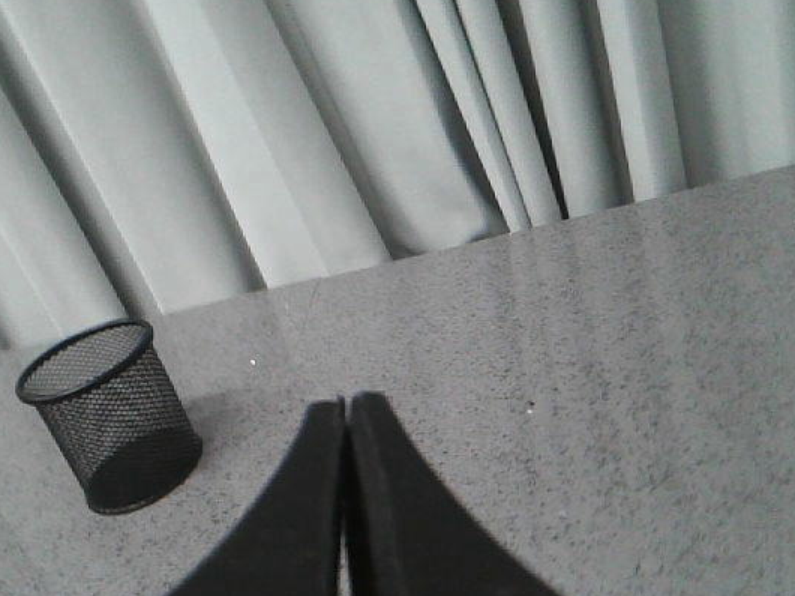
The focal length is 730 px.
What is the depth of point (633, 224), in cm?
60.3
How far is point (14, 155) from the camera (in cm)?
69.3
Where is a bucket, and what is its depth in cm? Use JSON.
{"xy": [108, 416], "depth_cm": 44.7}
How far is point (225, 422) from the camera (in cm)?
53.1
